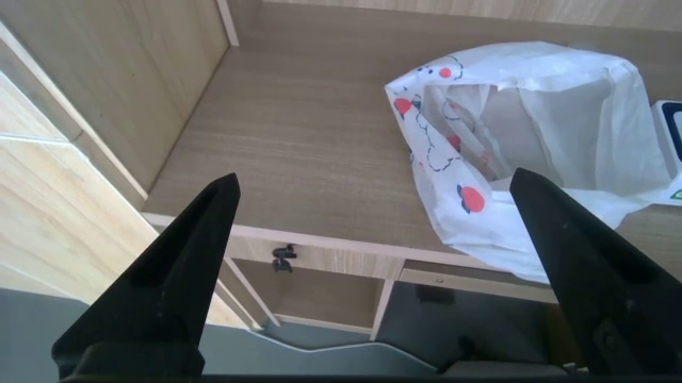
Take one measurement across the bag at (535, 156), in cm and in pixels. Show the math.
Physical size ≈ 27.2 cm
Endpoints: (419, 193), (651, 121)
Size in the image = √((651 − 419)² + (193 − 121)²) = 243 px
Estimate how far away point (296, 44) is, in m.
0.587
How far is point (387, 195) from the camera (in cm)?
42.2
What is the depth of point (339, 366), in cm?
97.3
